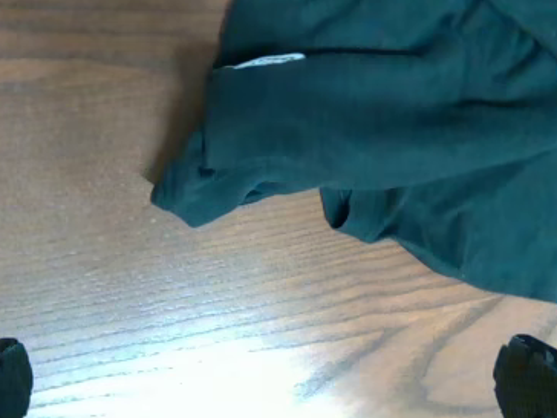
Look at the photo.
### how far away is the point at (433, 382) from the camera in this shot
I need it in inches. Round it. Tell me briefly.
Roughly 13 inches from the viewpoint.

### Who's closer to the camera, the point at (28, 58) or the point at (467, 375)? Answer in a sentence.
The point at (28, 58) sits closer.

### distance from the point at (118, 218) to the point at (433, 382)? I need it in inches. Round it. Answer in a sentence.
My estimate is 9 inches.

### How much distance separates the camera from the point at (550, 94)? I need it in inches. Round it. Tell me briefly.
Around 14 inches.

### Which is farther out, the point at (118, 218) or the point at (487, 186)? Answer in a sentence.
The point at (487, 186), it's more distant.

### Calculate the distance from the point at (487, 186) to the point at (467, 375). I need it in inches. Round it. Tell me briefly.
About 5 inches apart.

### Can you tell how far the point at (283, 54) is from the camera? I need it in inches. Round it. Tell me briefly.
Depth: 12 inches.

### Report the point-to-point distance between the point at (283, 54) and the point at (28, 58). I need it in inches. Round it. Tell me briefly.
About 6 inches apart.

